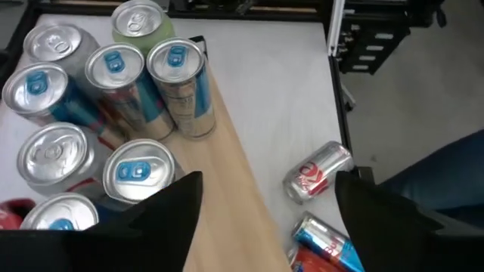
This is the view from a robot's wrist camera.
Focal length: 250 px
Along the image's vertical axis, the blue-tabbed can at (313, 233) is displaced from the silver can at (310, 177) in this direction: down.
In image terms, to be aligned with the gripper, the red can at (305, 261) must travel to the left.
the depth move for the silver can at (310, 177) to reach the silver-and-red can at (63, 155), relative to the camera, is closer
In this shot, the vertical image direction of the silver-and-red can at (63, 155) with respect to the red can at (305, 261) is up.
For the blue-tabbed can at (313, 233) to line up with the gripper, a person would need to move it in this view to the left.
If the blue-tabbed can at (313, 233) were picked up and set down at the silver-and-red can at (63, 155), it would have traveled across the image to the left.
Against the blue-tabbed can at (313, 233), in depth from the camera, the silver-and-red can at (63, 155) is closer.
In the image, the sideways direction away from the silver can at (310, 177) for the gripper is left.
